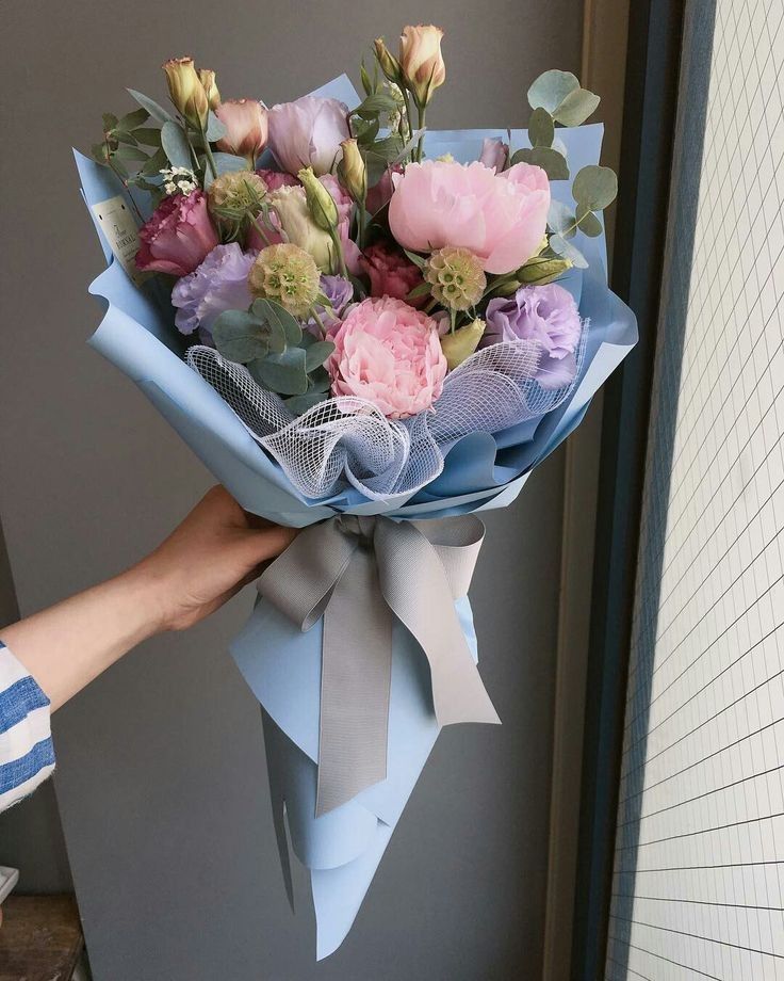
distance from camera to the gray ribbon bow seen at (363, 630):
947 millimetres.
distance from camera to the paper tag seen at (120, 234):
891 millimetres.
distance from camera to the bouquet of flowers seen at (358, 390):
822 millimetres.
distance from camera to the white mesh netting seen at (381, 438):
847 millimetres.
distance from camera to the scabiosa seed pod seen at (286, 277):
791 millimetres.
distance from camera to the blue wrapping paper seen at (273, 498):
882 millimetres.
